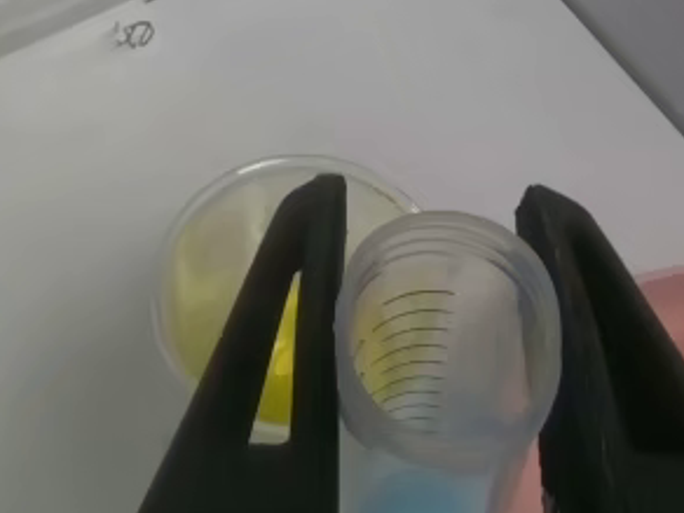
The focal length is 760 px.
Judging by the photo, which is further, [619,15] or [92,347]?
[619,15]

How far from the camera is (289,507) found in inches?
2.83

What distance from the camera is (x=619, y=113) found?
36.1cm

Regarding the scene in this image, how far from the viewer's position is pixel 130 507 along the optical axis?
0.925 ft

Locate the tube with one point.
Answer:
(429, 364)

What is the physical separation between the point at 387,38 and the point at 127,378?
7.85 inches

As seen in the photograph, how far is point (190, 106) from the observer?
0.348 meters

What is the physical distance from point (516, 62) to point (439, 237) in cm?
28.9

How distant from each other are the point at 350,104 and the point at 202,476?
0.295m

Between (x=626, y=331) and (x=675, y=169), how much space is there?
11.52 inches

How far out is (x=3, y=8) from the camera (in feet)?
1.183

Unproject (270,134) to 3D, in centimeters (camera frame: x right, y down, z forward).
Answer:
(-3.2, -5.5, 34.5)

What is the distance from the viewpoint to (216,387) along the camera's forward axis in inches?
3.35

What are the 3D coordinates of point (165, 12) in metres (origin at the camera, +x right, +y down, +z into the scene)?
(-0.085, -0.118, 0.367)

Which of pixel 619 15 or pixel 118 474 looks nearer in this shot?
pixel 118 474

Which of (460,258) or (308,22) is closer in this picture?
(460,258)

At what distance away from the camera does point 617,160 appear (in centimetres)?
35.2

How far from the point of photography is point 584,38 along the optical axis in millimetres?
377
